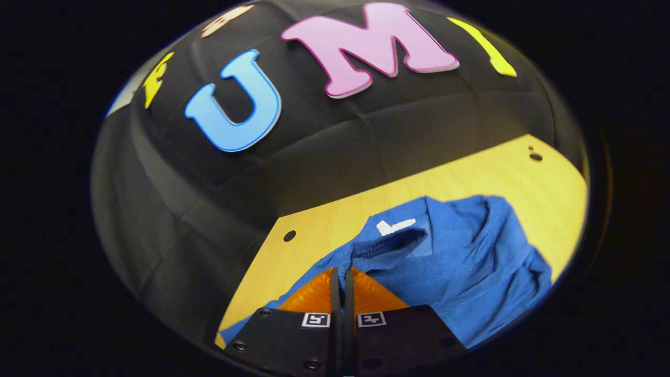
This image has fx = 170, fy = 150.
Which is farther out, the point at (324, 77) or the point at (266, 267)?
the point at (266, 267)
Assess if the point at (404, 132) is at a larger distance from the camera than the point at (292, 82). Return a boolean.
true
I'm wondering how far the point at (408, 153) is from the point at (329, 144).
~21.5 cm
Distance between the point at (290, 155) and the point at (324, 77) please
~26.0 cm
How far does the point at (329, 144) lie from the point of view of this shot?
~42.1 cm
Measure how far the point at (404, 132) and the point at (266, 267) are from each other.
~56.5 cm
